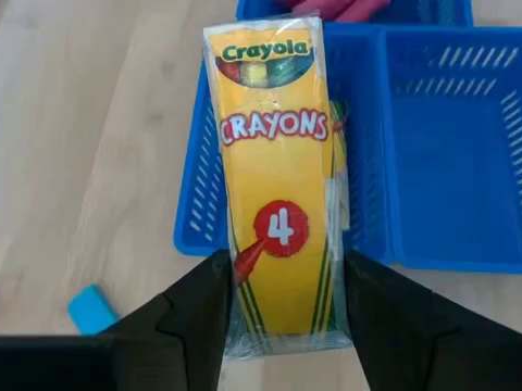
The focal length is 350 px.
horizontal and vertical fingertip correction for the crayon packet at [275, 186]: left by 0.3 centimeters, then up by 2.7 centimeters
